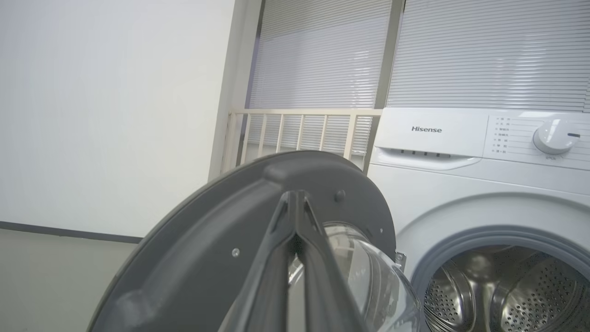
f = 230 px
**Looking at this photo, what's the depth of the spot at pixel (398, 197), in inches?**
20in

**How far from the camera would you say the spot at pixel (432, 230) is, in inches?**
19in

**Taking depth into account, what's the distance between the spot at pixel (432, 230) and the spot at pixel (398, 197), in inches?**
4in

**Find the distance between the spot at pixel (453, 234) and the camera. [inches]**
18in

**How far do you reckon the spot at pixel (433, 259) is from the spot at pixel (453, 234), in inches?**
3in

